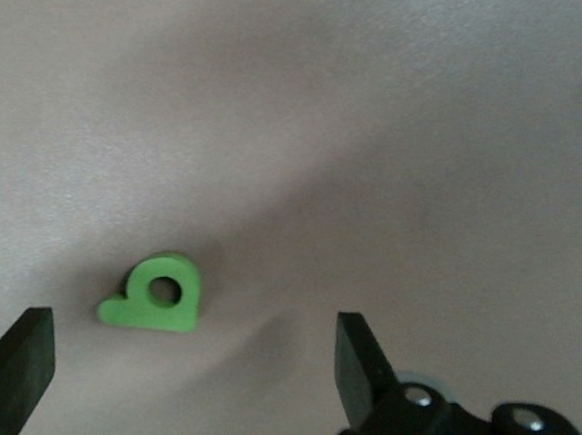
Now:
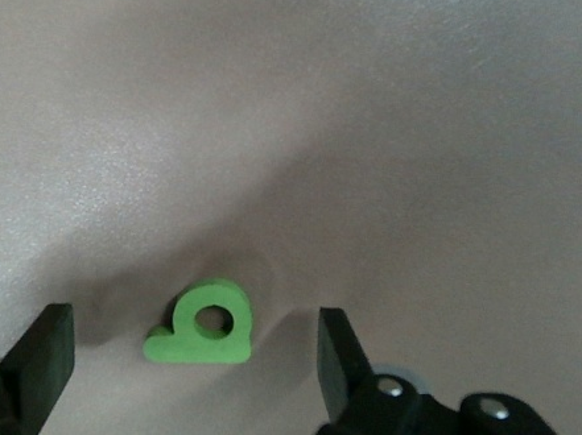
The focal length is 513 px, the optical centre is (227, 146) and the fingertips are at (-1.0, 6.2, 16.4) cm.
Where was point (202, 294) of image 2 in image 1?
[156, 265]
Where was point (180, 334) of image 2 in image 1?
[132, 301]
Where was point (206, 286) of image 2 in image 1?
[161, 258]
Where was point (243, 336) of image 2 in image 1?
[190, 307]
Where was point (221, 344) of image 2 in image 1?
[168, 313]
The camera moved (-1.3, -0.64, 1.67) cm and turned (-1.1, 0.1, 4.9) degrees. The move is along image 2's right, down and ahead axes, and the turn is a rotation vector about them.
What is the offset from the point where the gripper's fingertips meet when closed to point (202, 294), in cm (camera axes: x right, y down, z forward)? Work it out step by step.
Match in image 1: (156, 265)
Lens distortion: small
With the camera's turn undone = (156, 265) rotated by (1.1, -0.1, -4.9) degrees = (165, 260)
Shift in x = 165 - 202 = -37 px
Pixels from centre = 165 - 227 = -62 px
Depth = (focal length * move right - pixels from centre * move ahead) / shift = (513 * (-1.3) - (-62) * 1.67) / (-37) = (-666.9 - (-103.54)) / (-37) = -563.36 / (-37) = 15.2 cm
Right of the camera = (x - centre x) * depth / focal length = (202 - 227) * 15.2 / 513 = -0.7 cm
Down from the camera = (y - centre y) * depth / focal length = (294 - 146) * 15.2 / 513 = 4.4 cm
From the fingertips = (right, down, depth) - fingertips = (-0.7, 4.4, 15.2) - (-1.0, 6.2, 16.4) = (0.3, -1.8, -1.2) cm
Between the fingers? no
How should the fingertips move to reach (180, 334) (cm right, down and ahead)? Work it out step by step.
Match in image 1: (132, 301)
Lens distortion: small
With the camera's turn undone = (132, 301) rotated by (1.1, -0.1, -4.9) degrees = (145, 298)
Shift in y = 298 - 334 = -36 px
Pixels from centre = 298 - 146 = 152 px
Depth = (focal length * move down - pixels from centre * move ahead) / shift = (513 * (-0.64) - 152 * 1.67) / (-36) = (-328.32 - 253.84) / (-36) = -582.16 / (-36) = 16.2 cm
Right of the camera = (x - centre x) * depth / focal length = (180 - 227) * 16.2 / 513 = -1.5 cm
Down from the camera = (y - centre y) * depth / focal length = (334 - 146) * 16.2 / 513 = 5.9 cm
From the fingertips = (right, down, depth) - fingertips = (-1.5, 5.9, 16.2) - (-1.0, 6.2, 16.4) = (-0.5, -0.3, -0.2) cm
Between the fingers? yes
